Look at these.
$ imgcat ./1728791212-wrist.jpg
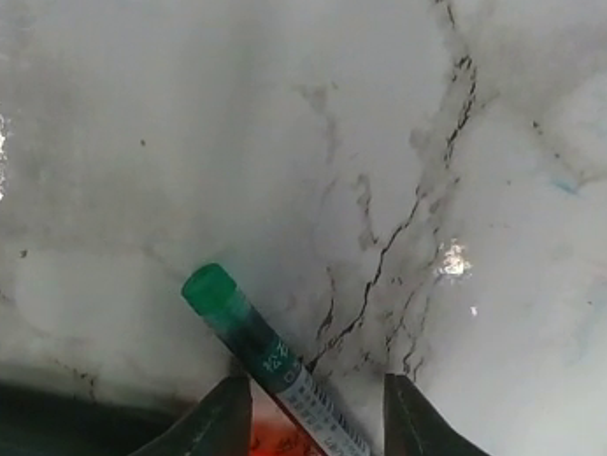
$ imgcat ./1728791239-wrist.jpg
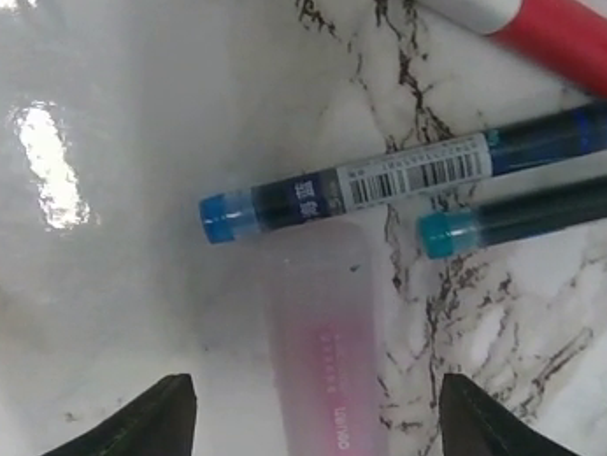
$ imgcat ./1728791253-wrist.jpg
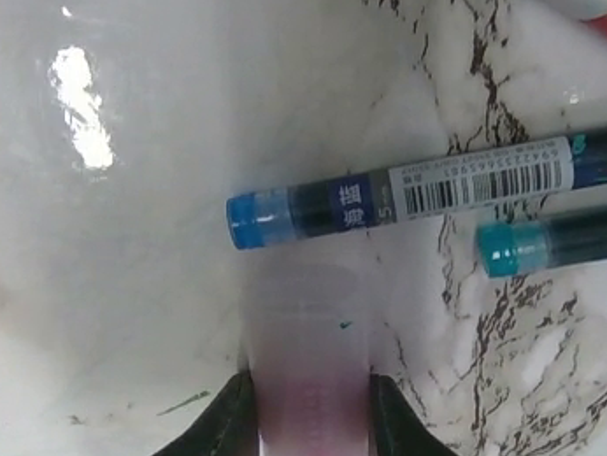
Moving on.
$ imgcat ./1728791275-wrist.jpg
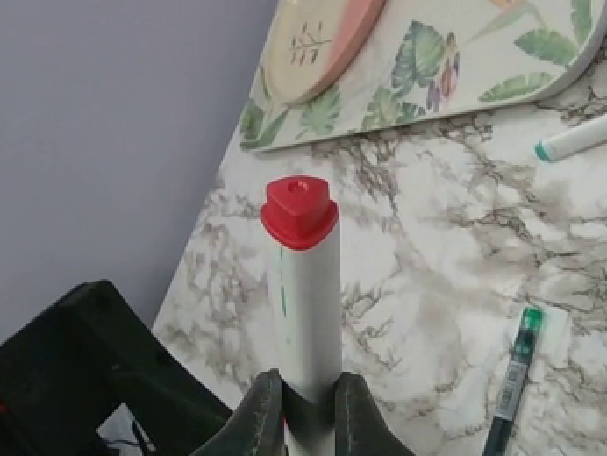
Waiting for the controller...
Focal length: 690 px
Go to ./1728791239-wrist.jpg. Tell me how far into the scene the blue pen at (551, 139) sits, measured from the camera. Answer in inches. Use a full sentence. The photo places the blue pen at (551, 139) at a depth of 5.3 in.
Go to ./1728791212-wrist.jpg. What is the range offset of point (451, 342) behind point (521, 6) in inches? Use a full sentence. The depth of point (451, 342) exceeds that of point (521, 6) by 1.2 in.
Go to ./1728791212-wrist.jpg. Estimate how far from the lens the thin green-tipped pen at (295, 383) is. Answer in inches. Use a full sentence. Seen from the camera, the thin green-tipped pen at (295, 383) lies at a depth of 5.6 in.
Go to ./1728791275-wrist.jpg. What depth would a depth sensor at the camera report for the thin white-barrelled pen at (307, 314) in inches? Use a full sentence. The distance between the lens and the thin white-barrelled pen at (307, 314) is 4.8 in.
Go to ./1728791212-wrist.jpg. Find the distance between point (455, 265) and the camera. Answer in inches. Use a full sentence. Relative to the camera, point (455, 265) sits at a depth of 5.5 in.
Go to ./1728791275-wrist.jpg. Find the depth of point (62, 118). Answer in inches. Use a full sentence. Point (62, 118) is at a depth of 30.2 in.
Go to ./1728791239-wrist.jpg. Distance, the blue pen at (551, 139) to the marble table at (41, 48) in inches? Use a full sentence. The straight-line distance between the blue pen at (551, 139) and the marble table at (41, 48) is 3.8 in.
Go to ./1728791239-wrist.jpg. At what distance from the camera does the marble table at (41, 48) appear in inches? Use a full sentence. The scene depth at the marble table at (41, 48) is 5.0 in.
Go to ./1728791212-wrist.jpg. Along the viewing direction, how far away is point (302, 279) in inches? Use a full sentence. The distance from the camera to point (302, 279) comes out to 5.4 in.
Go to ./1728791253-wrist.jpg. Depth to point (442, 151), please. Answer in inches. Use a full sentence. The scene depth at point (442, 151) is 4.7 in.
